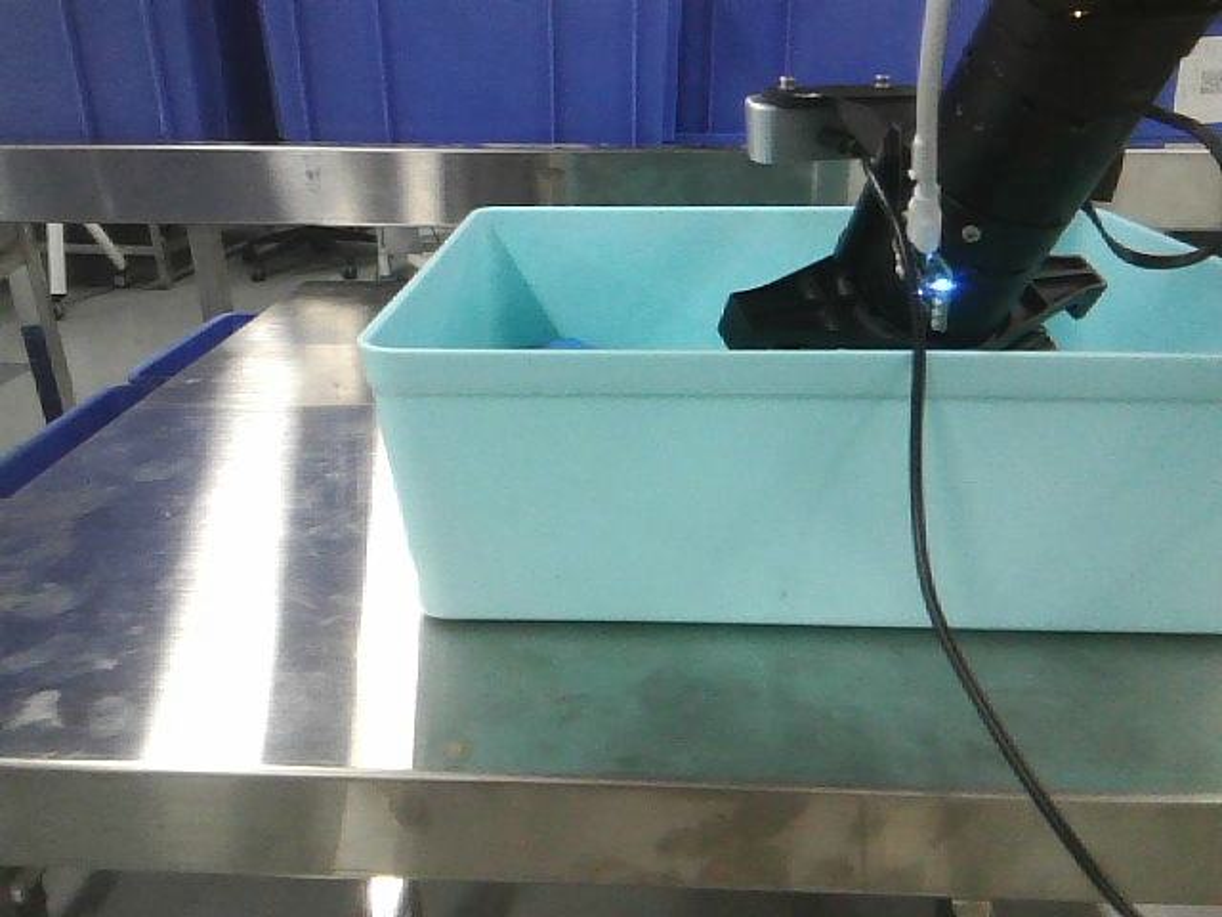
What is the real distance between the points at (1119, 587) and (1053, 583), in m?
0.02
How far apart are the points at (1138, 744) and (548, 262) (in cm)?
34.5
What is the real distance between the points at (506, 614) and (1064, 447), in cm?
18.4
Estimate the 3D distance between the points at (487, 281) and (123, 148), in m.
0.46
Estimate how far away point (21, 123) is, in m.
0.78
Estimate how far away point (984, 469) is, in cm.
29.0
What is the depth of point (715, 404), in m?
0.28
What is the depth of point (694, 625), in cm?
31.8
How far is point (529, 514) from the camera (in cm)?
30.2
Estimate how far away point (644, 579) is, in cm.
30.9
